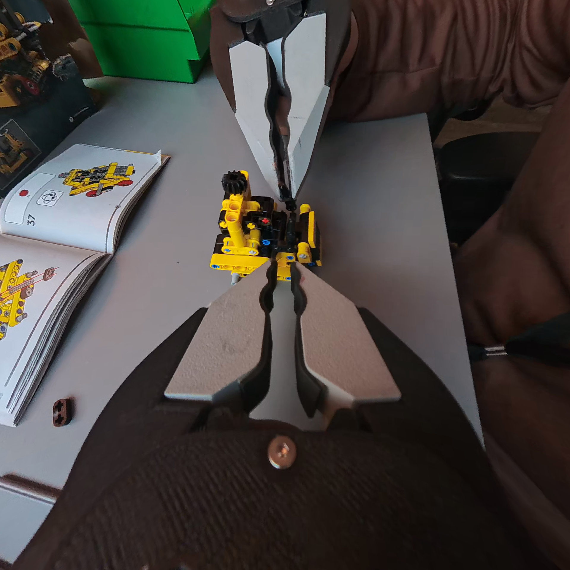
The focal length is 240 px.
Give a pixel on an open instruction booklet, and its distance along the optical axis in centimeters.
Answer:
[71, 222], 19.2 centimeters

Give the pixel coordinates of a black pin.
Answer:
(290,205)

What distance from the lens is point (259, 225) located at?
0.145m

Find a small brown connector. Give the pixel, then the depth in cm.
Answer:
(63, 411), 14.1 cm

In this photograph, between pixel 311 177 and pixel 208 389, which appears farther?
pixel 311 177

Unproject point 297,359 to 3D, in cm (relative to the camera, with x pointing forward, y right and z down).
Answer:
(7.5, 0.4, 2.4)

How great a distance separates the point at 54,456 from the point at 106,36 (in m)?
0.397

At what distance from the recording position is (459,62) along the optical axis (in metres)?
0.243

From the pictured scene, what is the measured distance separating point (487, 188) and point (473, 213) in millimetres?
47

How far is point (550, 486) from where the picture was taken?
0.163 meters

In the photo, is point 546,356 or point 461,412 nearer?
point 461,412

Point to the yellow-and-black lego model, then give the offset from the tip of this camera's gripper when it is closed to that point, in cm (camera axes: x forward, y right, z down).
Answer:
[265, 234], offset (-0.1, -1.2, -1.7)

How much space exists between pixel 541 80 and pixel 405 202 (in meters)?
0.195

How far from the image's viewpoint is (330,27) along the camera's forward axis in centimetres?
13.7

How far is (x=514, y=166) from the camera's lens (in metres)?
0.298

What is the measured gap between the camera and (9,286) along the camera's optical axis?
0.525 feet

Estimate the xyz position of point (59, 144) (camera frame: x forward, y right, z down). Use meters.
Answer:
(0.249, -0.235, -0.146)

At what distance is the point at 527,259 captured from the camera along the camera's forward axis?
21.1 centimetres

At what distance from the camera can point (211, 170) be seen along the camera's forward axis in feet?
0.767

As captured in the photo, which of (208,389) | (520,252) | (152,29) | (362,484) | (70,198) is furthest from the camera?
(152,29)

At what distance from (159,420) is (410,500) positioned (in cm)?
5.6
